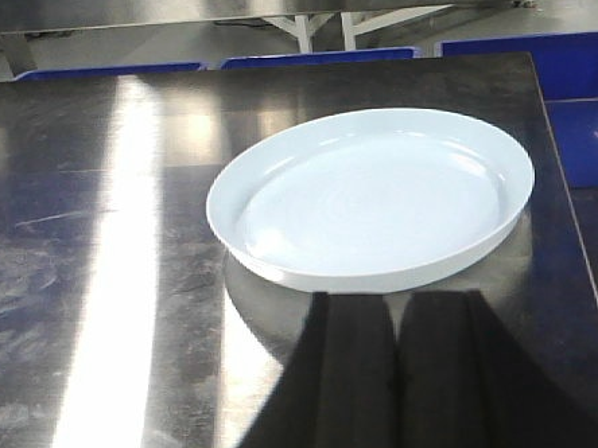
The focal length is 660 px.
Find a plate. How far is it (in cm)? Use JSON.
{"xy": [376, 199], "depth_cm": 39.4}
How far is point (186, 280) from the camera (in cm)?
34.2
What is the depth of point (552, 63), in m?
1.272
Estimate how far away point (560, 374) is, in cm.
27.1
